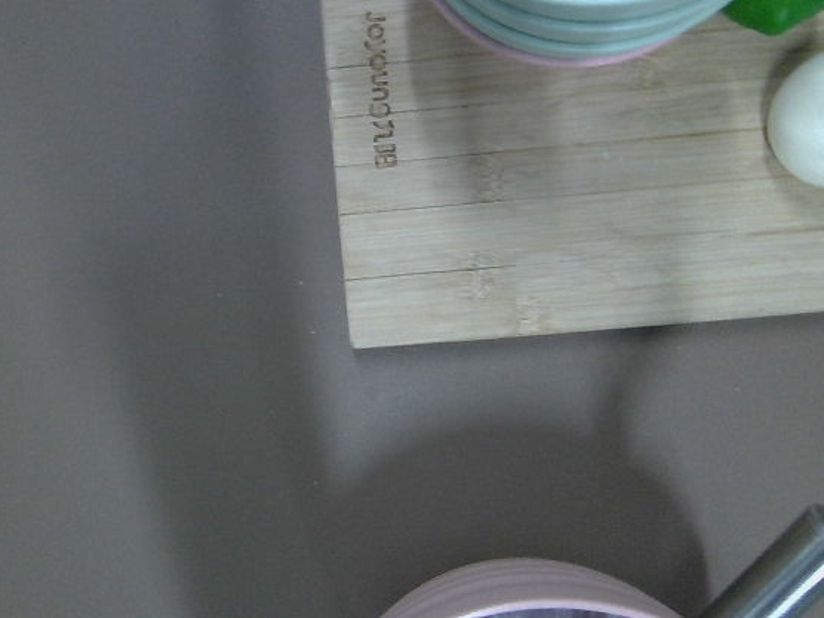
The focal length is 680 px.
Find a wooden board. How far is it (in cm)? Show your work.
Location: (532, 199)
Edges: (333, 127), (769, 95)
Apparent size = sqrt((769 - 333)^2 + (127 - 95)^2) = 437 px
Physical size ≈ 19.6 cm
Distance from the camera = focal length * physical size / apparent size = 680 * 19.6 / 437 = 30.5 cm
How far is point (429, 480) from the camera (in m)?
0.344
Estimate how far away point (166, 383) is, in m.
0.348
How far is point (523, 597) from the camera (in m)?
0.253
